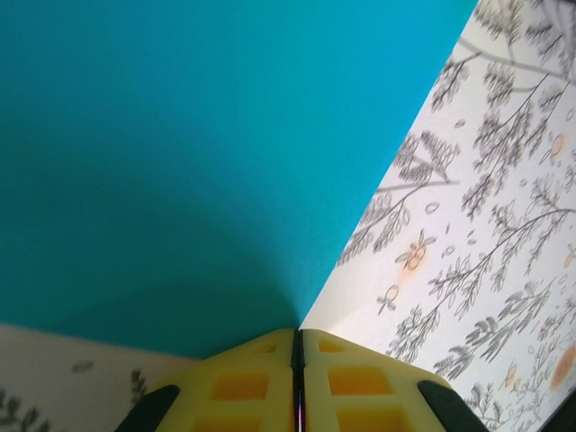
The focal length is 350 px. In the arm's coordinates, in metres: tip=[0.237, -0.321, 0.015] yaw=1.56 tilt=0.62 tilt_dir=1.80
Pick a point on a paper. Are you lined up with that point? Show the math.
Paper: at (180, 135)
Going straight down, the gripper lands at: (294, 341)
Error right in the image ≈ -0.025 m
Error up in the image ≈ 0.056 m
Image right, in the arm's axes = (cos(yaw), sin(yaw)) = (cos(1.56), sin(1.56)) = (0.011, 1.000)
Image up, in the arm's axes = (-sin(yaw), cos(yaw)) = (-1.000, 0.011)
Move = error right × image right + error up × image up = -0.025 × (0.011, 1.000) + 0.056 × (-1.000, 0.011) = (-0.056, -0.024) m
New position = tip + move = (0.237, -0.321) + (-0.056, -0.024) = (0.181, -0.345) m
Length of the move = √((-0.056)² + (-0.024)²) = 0.061 m
Lined up (within 0.02 m)? 0.061 ≥ 0.02, so no
